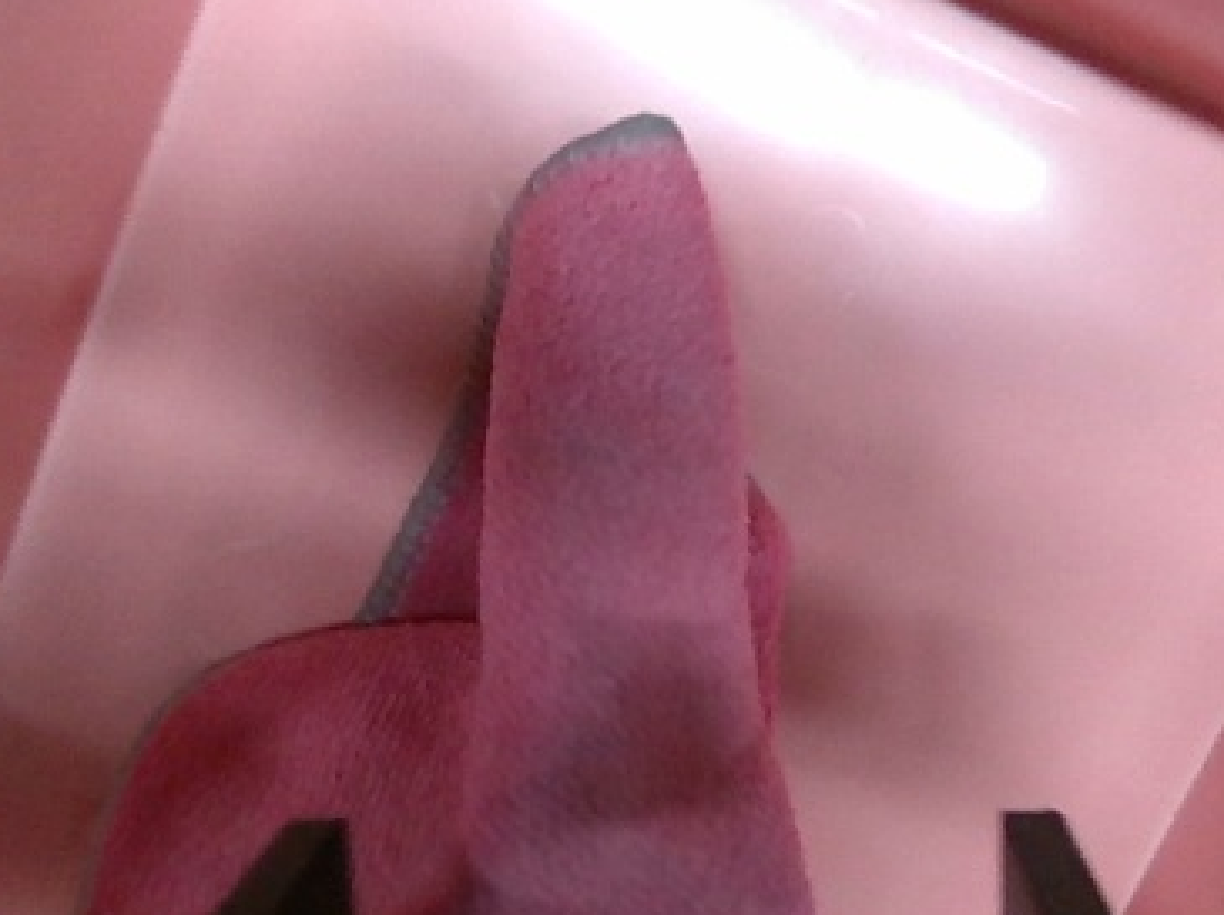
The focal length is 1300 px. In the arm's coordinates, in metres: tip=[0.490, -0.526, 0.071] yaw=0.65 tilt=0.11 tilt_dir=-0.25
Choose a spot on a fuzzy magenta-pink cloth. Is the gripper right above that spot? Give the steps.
Fuzzy magenta-pink cloth: pixel (591, 712)
Where the gripper would land: (679, 793)
Error right in the picture ≈ -0.012 m
Error up in the picture ≈ 0.011 m
Picture right, in the arm's axes = (cos(yaw), sin(yaw)) = (cos(0.65), sin(0.65)) = (0.796, 0.605)
Picture up, in the arm's axes = (-sin(yaw), cos(yaw)) = (-0.605, 0.796)
Move = error right × picture right + error up × picture up = -0.012 × (0.796, 0.605) + 0.011 × (-0.605, 0.796) = (-0.016, 0.001) m
New position = tip + move = (0.490, -0.526) + (-0.016, 0.001) = (0.474, -0.525) m
Distance to move = √((-0.016)² + 0.001²) = 0.016 m
Lined up (within 0.02 m)? 0.016 < 0.02, so yes
